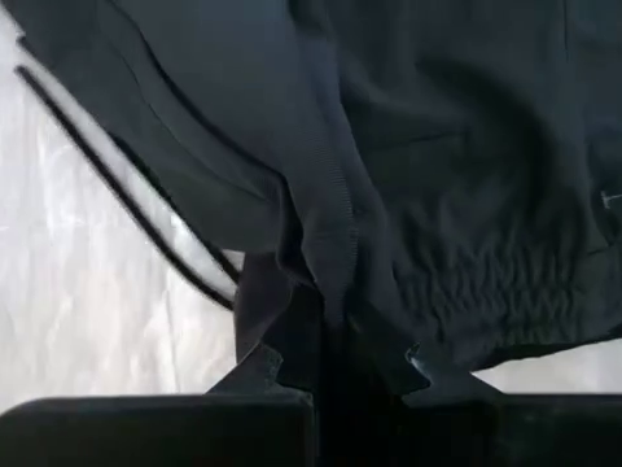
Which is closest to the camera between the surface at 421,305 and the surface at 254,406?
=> the surface at 254,406
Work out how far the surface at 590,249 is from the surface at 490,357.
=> about 6.6 cm
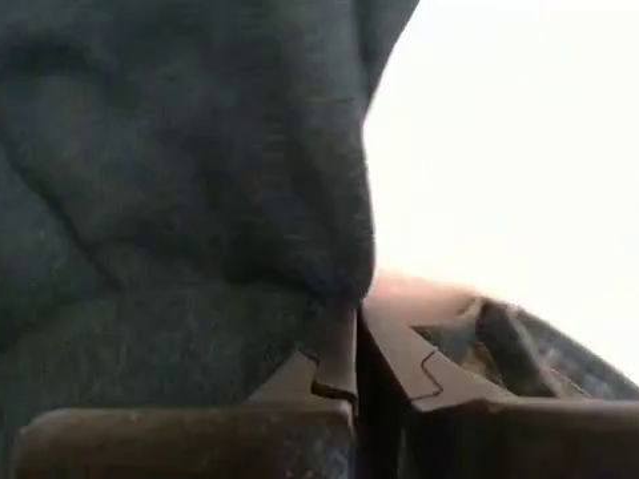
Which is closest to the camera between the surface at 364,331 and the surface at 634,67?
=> the surface at 364,331
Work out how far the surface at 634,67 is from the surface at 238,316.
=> about 14.4 cm
